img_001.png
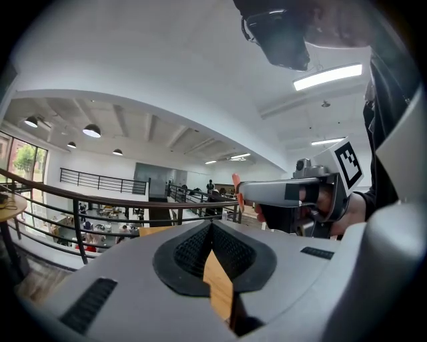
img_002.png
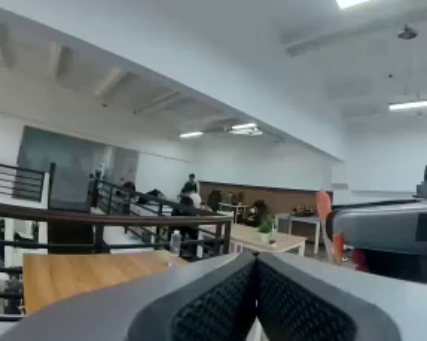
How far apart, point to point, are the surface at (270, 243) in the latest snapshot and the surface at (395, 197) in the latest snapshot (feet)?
10.2

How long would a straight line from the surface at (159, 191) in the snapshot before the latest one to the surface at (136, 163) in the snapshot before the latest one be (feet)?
6.9

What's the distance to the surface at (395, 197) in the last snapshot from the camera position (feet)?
11.1

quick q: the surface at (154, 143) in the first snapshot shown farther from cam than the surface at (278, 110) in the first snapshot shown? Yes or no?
yes

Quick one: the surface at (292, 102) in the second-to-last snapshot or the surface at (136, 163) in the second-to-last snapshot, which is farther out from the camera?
surface at (136, 163) in the second-to-last snapshot

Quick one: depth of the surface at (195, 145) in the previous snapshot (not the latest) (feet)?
17.1

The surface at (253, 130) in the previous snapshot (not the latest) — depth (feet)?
7.0

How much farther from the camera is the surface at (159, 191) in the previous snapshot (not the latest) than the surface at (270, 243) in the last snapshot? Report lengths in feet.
11.8

